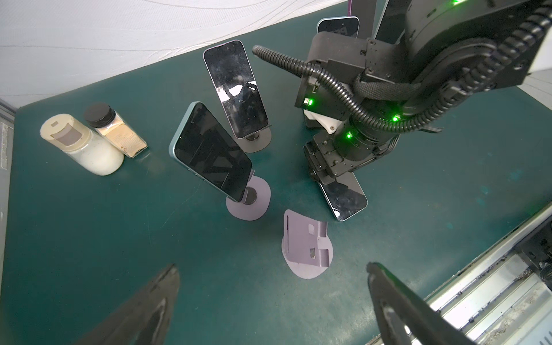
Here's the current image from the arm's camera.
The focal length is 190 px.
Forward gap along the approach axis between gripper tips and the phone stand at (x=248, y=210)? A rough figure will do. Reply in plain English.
The approach-axis offset between the TCP and the phone stand at (x=248, y=210) is 22 cm.
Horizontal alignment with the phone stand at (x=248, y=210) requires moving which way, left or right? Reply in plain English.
Measured against the claw, the phone stand at (x=248, y=210) lies left.
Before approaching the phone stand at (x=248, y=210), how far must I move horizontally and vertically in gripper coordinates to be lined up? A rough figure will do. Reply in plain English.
Aligning the claw with the phone stand at (x=248, y=210) in the gripper's own frame takes 4 cm to the left and 14 cm down.
